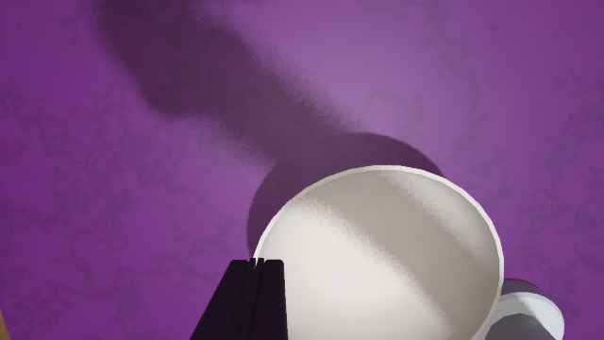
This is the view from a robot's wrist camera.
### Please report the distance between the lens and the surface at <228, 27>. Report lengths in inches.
Roughly 9.7 inches from the viewpoint.

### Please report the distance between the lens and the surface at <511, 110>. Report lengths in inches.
Roughly 10.3 inches from the viewpoint.

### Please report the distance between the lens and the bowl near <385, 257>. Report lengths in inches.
Roughly 11.6 inches from the viewpoint.

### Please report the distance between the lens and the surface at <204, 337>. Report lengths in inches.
Roughly 2.9 inches from the viewpoint.

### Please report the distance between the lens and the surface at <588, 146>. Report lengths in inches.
Roughly 10.7 inches from the viewpoint.

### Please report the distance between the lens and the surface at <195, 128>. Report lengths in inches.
Roughly 10.5 inches from the viewpoint.

